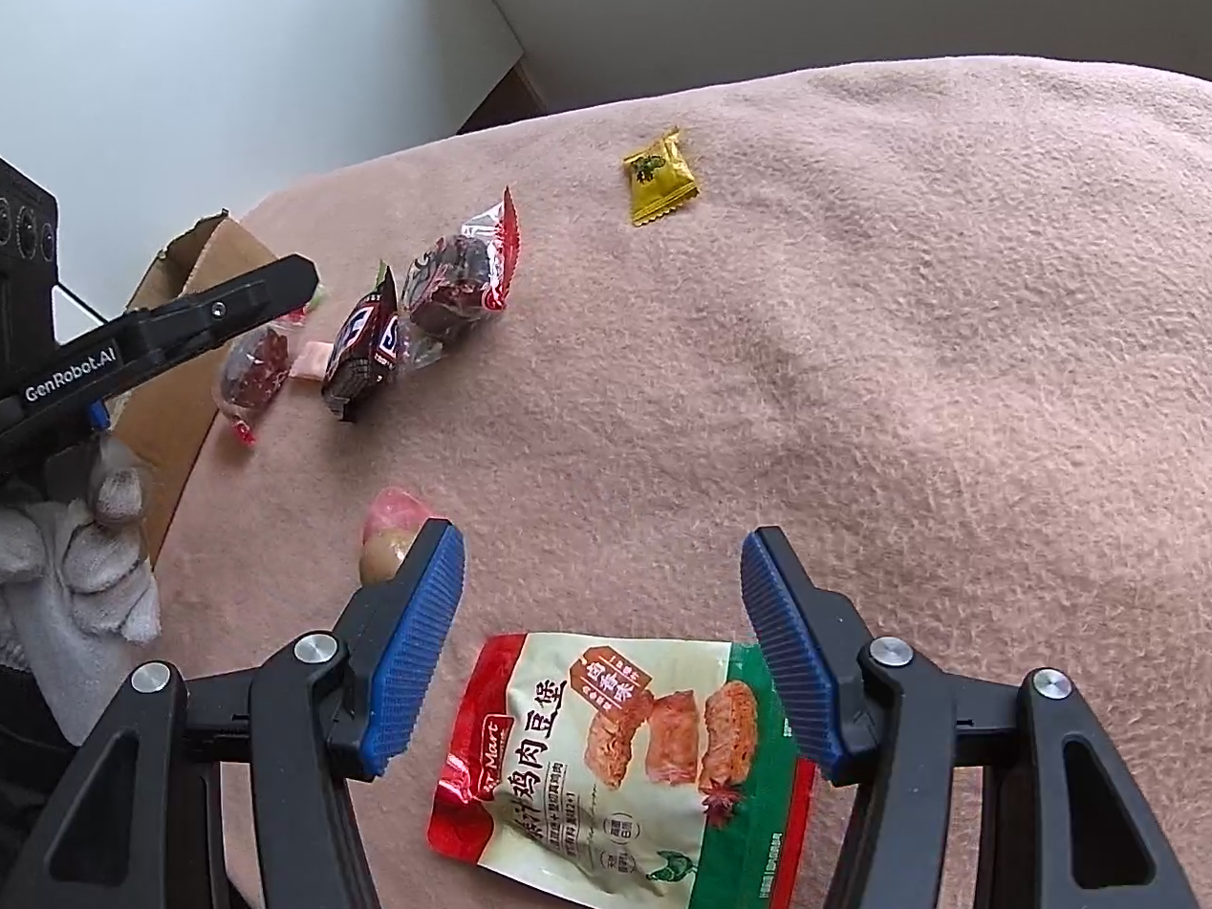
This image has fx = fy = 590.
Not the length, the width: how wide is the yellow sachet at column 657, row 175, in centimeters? It's about 2.5 cm across.
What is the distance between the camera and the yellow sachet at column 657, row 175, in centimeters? Its depth is about 21.9 cm.
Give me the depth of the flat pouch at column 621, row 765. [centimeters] Close to 11.4 cm.
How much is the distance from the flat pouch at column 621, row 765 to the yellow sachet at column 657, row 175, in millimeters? It's about 199 mm.
